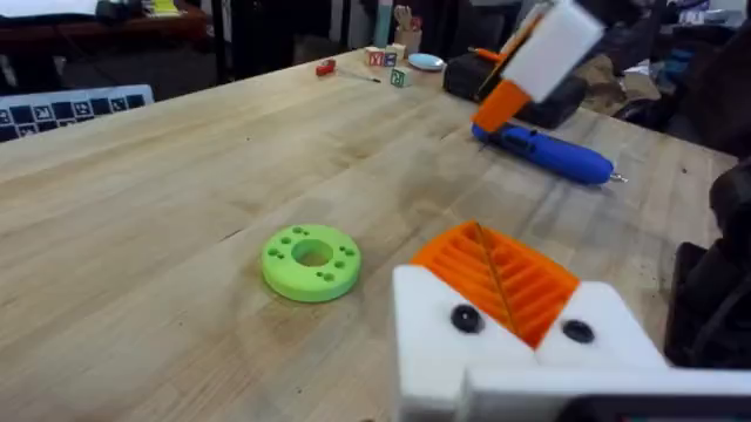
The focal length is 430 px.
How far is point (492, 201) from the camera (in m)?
0.537
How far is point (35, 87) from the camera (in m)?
1.249
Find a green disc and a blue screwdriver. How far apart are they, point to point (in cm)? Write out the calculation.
Green disc: at (311, 259), depth ≈ 40.3 cm
Blue screwdriver: at (559, 156), depth ≈ 59.7 cm
Gap in the image plane ≈ 34.1 cm
Depth gap = 59.7 − 40.3 = 19.4 cm
Straight-line distance = √(gap in the image plane² + depth gap²) = √(34.1² + 19.4²) = 39.2 cm
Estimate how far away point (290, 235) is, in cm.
40.3
